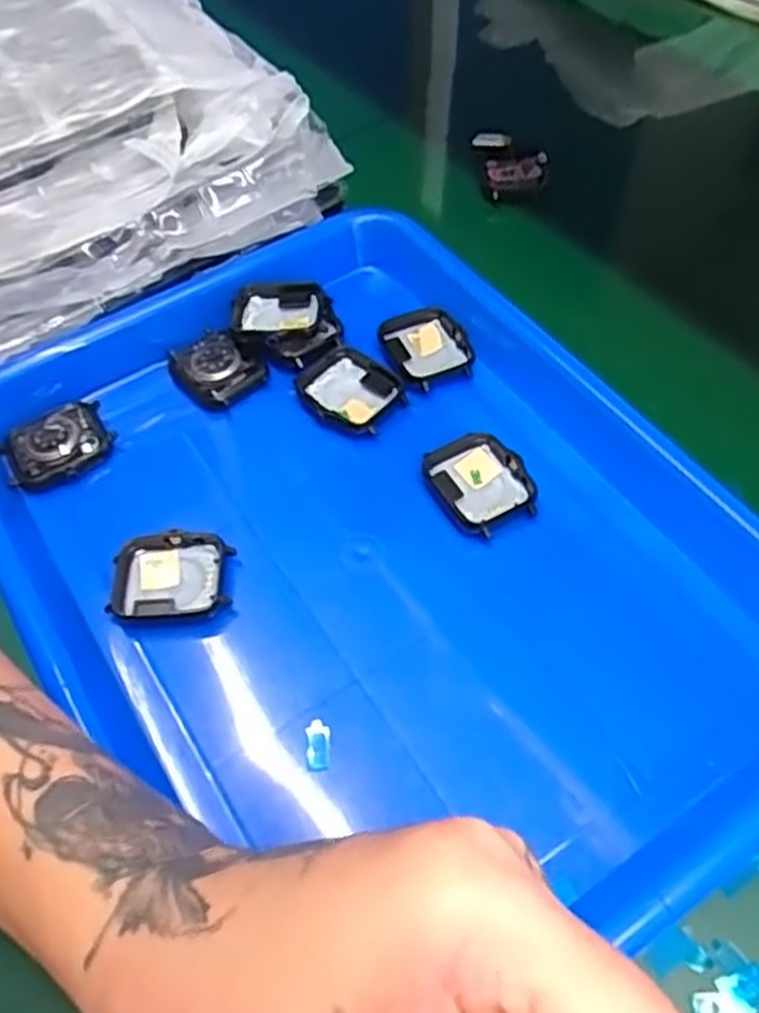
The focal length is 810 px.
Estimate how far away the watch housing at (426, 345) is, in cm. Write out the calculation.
Endpoints: (394, 317), (428, 391)
Real size ≈ 3.9 cm
Size in the image = √((428 - 394)² + (391 - 317)²) = 81 px
Distance = focal length × real size / size in the image = 810 × 3.9 / 81 = 39.0 cm
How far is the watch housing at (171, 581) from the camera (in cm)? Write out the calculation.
Endpoints: (116, 555), (235, 555)
Real size ≈ 4.7 cm
Size in the image = 235 - 116 = 119 px
Distance = focal length × real size / size in the image = 810 × 4.7 / 119 = 32.0 cm
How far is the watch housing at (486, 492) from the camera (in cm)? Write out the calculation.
Endpoints: (440, 447), (488, 538)
Real size ≈ 4.4 cm
Size in the image = √((488 - 440)² + (538 - 447)²) = 103 px
Distance = focal length × real size / size in the image = 810 × 4.4 / 103 = 34.6 cm
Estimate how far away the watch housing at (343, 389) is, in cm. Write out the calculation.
Endpoints: (309, 366), (372, 433)
Real size ≈ 4.2 cm
Size in the image = √((372 - 309)² + (433 - 366)²) = 92 px
Distance = focal length × real size / size in the image = 810 × 4.2 / 92 = 37.0 cm
